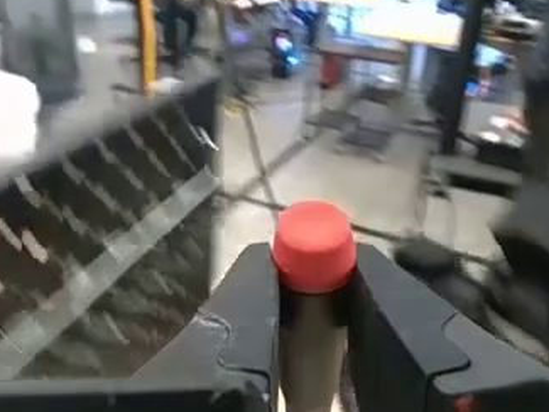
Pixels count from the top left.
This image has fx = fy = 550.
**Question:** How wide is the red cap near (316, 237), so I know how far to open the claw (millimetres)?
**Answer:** Approx. 14 millimetres.

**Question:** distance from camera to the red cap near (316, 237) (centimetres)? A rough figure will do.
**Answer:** Approx. 9 centimetres.

